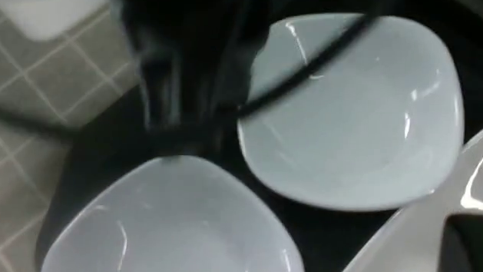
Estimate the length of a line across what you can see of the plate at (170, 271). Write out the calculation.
True size ≈ 13.4 cm
Opposite edges: (49, 251), (297, 251)
Size in the image = 297 − 49 = 248 px
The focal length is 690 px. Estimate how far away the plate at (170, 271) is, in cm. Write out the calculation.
Depth = focal length × true size / size in the image = 690 × 13.4 / 248 = 37.3 cm
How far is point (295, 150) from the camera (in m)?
0.406
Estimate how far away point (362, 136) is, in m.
0.408
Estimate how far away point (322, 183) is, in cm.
38.4
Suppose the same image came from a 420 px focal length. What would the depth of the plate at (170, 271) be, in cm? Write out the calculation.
Depth = focal length × true size / size in the image = 420 × 13.4 / 248 = 22.7 cm
